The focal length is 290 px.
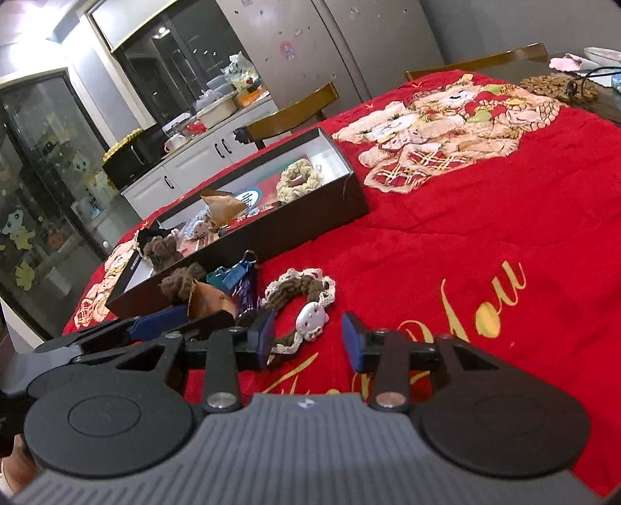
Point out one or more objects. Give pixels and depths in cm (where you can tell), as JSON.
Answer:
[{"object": "black shallow box", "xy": [318, 218], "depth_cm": 25.1}, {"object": "woven mat", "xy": [559, 87]}]

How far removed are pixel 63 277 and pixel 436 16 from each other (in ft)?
8.520

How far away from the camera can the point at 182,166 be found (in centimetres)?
182.0

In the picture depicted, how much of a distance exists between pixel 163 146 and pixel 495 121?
2.175m

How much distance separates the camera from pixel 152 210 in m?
1.998

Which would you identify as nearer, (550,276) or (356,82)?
(550,276)

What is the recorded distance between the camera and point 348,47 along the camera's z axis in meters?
1.156

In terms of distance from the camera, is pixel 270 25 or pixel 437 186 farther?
pixel 270 25

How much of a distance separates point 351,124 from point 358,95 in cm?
101.6

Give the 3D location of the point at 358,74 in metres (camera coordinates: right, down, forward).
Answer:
(0.253, -0.852, 1.240)

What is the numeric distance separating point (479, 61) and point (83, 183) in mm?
2466

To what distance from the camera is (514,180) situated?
0.192 m

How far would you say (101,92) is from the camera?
5.678 feet

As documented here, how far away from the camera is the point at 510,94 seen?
0.299 metres

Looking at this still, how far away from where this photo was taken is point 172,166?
1.807 meters

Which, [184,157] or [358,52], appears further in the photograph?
[184,157]

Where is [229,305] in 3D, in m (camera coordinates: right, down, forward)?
(-0.057, 0.042, 0.202)

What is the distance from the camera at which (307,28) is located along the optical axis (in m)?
1.093
